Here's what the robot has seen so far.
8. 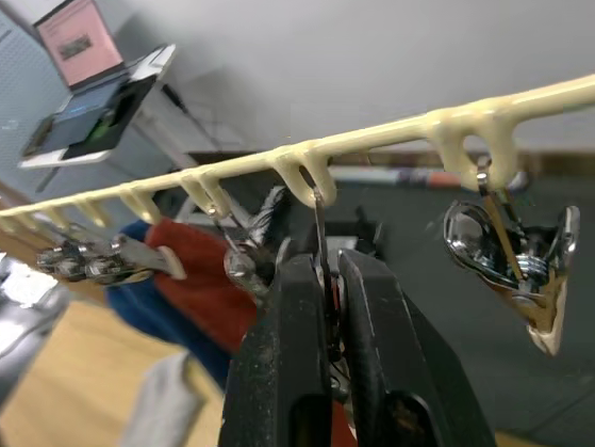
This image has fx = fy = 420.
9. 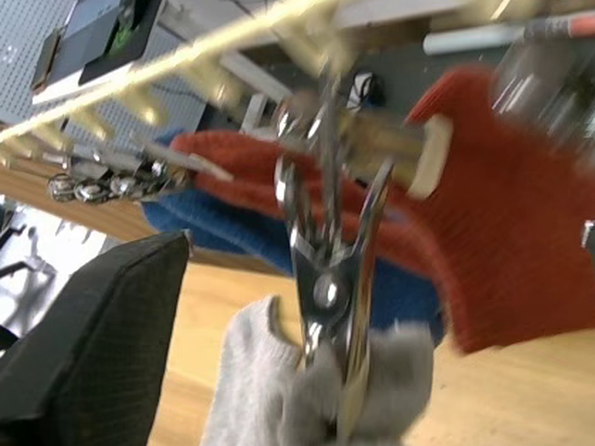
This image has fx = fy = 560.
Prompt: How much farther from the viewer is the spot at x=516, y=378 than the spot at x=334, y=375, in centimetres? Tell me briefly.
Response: Roughly 20.3 cm farther from the camera.

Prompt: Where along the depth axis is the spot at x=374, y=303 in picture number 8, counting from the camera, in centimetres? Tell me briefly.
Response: 7.5 cm from the camera.

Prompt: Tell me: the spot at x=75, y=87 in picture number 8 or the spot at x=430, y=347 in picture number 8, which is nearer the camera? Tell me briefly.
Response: That would be the spot at x=430, y=347 in picture number 8.

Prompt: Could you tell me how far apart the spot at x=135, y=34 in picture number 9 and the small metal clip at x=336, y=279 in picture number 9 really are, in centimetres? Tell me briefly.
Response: ~100.7 cm

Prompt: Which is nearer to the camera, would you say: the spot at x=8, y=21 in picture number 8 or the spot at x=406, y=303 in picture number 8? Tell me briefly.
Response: The spot at x=406, y=303 in picture number 8 is closer.

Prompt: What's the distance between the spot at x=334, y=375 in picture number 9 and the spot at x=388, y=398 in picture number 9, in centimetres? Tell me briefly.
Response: About 1.5 cm.

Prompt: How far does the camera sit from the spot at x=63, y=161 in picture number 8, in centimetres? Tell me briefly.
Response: I'd say 103.5 cm.

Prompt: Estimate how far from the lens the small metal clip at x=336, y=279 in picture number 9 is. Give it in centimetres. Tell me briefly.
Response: I'd say 11.5 cm.

